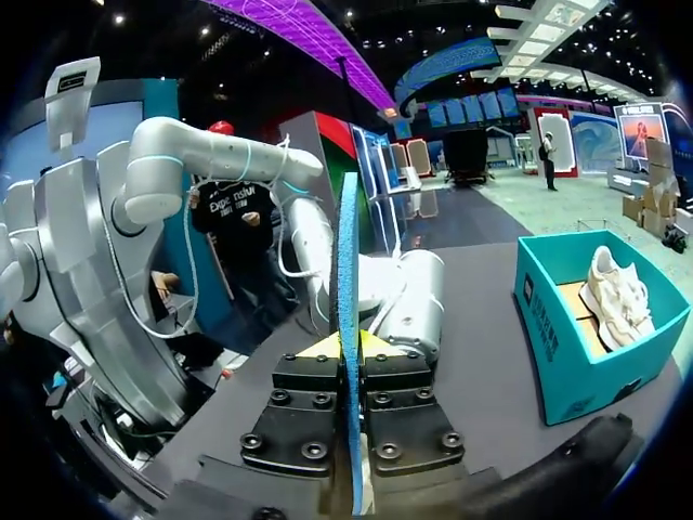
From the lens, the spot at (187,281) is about 201 cm away.
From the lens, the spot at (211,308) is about 231 cm away.
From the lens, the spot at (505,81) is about 451 cm away.
